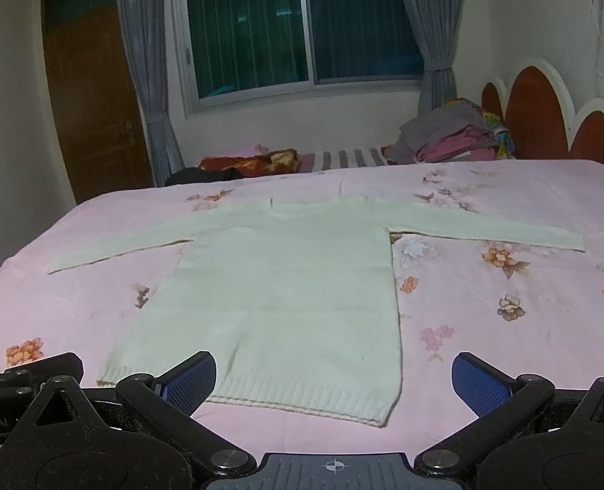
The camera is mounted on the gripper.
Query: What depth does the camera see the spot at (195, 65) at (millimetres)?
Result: 2153 millimetres
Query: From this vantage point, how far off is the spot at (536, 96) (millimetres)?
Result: 1344 millimetres
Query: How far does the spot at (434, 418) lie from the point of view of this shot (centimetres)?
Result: 26.4 centimetres
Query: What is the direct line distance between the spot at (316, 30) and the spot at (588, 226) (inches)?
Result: 82.2 inches
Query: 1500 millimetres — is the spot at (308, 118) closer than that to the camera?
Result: no
